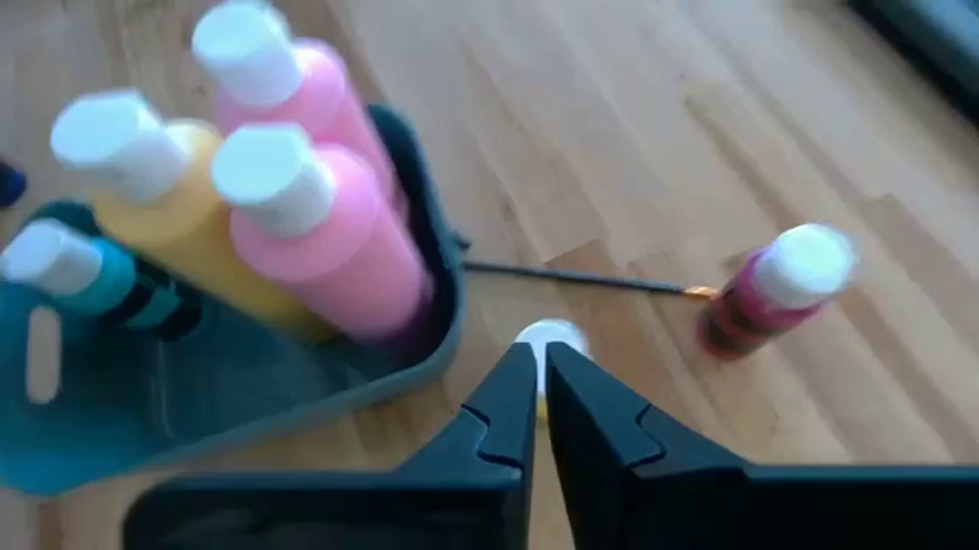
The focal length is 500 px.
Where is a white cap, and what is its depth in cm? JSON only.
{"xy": [113, 142], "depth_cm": 14.1}
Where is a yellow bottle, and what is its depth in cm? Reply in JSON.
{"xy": [158, 205], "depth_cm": 15.9}
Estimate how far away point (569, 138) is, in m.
0.325
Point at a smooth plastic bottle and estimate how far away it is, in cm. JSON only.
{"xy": [321, 237], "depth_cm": 15.0}
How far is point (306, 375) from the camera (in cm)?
27.8
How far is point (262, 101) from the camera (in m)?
0.164
